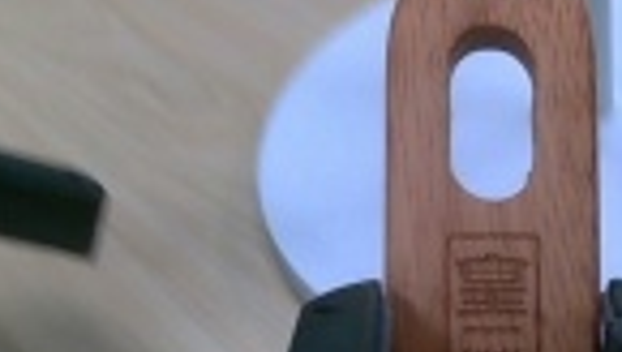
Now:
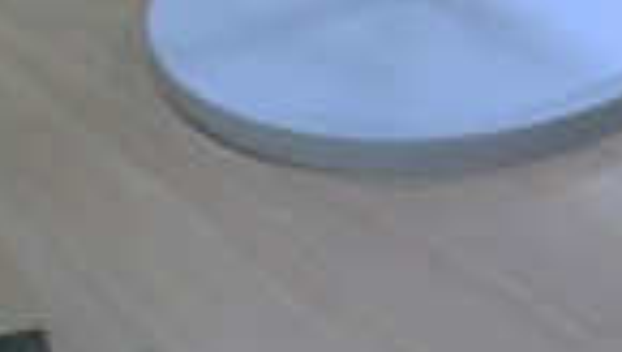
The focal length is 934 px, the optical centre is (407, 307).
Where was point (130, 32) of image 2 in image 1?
[236, 186]
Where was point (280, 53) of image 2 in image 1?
hidden
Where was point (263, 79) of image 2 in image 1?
hidden
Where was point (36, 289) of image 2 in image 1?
out of view
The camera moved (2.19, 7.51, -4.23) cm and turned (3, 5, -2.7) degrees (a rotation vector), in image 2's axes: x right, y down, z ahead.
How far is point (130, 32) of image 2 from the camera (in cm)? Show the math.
Match in image 1: (236, 186)
Lens distortion: small
Corrected for the turn = (236, 186) rotated by (-3, -5, 2.7) degrees = (156, 224)
Disparity in y = 224 - 32 = 192 px
Pixels from centre = 224 - 307 = -83 px
Depth = (focal length * move down - pixels from centre * move ahead) / disparity = (934 * 7.51 - (-83) * (-4.23)) / 192 = (7014.34 - 351.09) / 192 = 6663.25 / 192 = 34.7 cm
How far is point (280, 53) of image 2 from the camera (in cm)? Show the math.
Match in image 1: hidden, so can't triangulate
Estimated depth ≈ 30.4 cm
